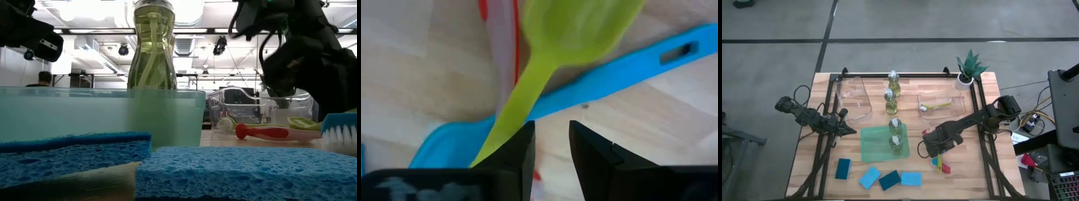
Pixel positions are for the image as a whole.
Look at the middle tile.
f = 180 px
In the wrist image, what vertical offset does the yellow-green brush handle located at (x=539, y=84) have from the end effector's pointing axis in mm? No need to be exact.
Up 29 mm.

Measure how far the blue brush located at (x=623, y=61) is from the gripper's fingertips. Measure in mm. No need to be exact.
About 56 mm.

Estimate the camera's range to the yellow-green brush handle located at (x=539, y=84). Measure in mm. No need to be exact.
About 99 mm.

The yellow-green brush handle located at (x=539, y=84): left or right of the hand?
Left.

